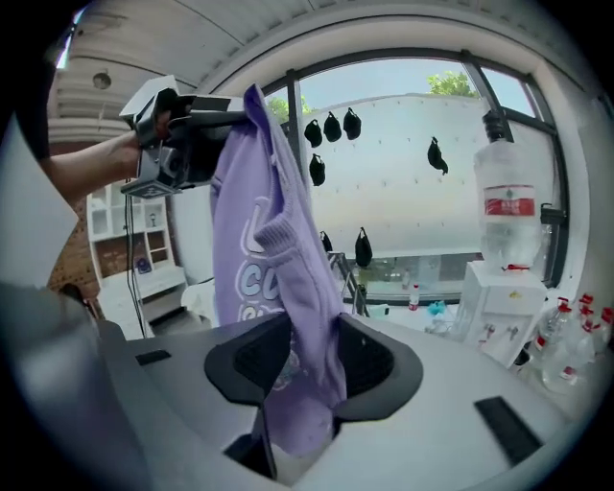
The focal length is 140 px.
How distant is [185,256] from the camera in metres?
1.597

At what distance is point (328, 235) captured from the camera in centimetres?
115.3

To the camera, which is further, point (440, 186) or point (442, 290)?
point (442, 290)

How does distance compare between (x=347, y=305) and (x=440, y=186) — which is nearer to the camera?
(x=440, y=186)

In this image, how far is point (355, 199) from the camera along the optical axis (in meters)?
1.021

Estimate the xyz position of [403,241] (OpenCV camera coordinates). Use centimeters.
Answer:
(63.6, -2.9, 95.1)

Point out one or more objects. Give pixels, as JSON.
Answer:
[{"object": "purple garment", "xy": [260, 240]}]

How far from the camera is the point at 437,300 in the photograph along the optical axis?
0.873 m

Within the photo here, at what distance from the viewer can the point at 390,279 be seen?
105.8cm

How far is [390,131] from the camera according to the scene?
2.666 ft

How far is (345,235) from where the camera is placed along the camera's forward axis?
3.610 ft

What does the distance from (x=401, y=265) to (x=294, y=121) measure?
142.4 centimetres

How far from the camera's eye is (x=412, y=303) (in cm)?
86.1

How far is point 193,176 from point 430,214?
1.192m

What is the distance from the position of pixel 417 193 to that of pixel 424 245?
376 millimetres

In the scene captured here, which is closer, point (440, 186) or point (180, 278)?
point (440, 186)

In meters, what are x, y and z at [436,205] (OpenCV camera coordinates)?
(0.843, -0.273, 0.811)

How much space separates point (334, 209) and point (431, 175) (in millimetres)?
749
